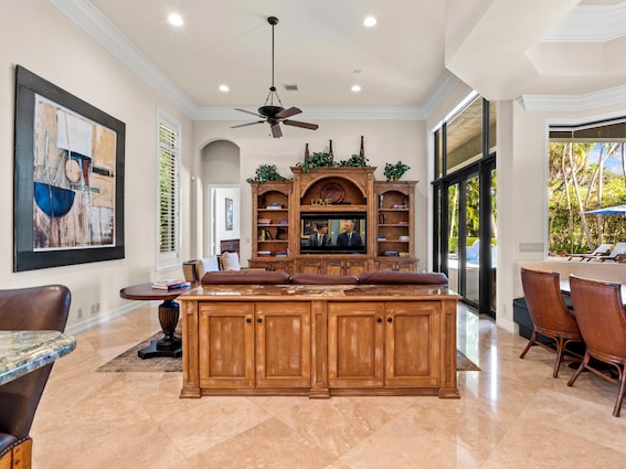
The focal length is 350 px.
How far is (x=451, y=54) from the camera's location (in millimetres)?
3542

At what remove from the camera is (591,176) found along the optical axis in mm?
4335

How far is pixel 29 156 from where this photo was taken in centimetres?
347

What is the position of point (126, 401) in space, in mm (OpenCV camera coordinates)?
(-1386, 1239, 2618)

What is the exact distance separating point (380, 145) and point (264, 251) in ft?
10.9

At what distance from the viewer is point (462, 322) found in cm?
483

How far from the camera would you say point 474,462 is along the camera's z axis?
1899 millimetres

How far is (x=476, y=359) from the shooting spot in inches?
135

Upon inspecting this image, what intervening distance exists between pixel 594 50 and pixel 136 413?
5.41 m

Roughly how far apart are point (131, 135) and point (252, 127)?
2748mm

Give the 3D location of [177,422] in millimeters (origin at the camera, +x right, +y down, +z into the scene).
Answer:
(-895, 1237, 2321)

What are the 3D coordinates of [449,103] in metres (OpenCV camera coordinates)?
(2.35, -2.25, 6.02)

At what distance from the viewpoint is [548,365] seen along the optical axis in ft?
10.7

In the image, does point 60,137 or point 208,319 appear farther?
point 60,137

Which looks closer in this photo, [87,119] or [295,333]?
[295,333]

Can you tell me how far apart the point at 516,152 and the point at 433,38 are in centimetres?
186

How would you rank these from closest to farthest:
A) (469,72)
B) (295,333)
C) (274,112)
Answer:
(295,333)
(469,72)
(274,112)

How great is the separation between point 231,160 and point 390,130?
357 cm

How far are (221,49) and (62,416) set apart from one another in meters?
4.72

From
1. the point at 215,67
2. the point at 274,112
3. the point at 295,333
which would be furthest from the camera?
the point at 215,67

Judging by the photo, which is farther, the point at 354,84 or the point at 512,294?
the point at 354,84

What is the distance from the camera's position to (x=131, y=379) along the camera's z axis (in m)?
3.00

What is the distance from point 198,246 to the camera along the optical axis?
302 inches
